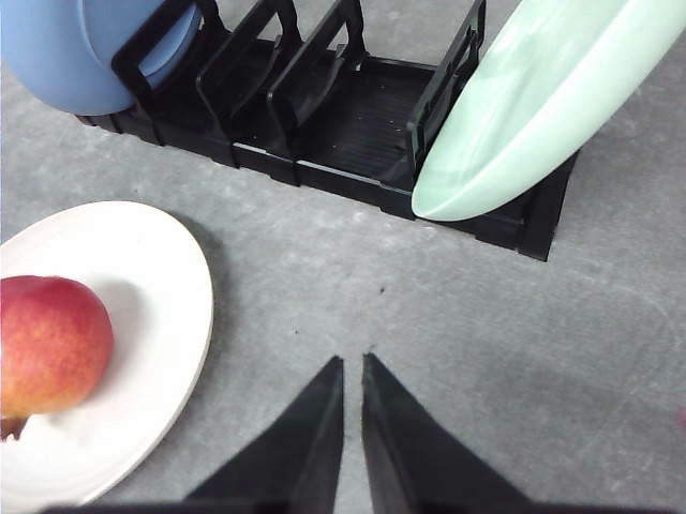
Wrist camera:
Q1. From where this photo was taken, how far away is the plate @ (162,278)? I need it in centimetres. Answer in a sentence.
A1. The camera is separated from the plate @ (162,278) by 31 centimetres.

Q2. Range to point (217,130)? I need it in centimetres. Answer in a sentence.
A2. From where the picture was taken, point (217,130) is about 34 centimetres away.

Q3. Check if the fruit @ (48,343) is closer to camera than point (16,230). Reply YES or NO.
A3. YES

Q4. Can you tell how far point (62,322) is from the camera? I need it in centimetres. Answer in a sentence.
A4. Along the camera's viewing axis, point (62,322) is 24 centimetres out.

